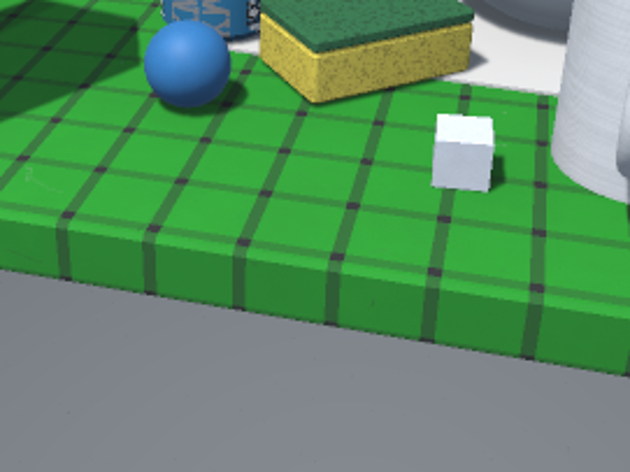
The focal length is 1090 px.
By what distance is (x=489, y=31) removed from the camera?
0.575m

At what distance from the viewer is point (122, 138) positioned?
470 mm

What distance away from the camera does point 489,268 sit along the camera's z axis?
403 mm

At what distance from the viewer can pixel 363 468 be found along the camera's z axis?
63.29 inches

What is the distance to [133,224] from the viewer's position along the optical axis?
1.364ft
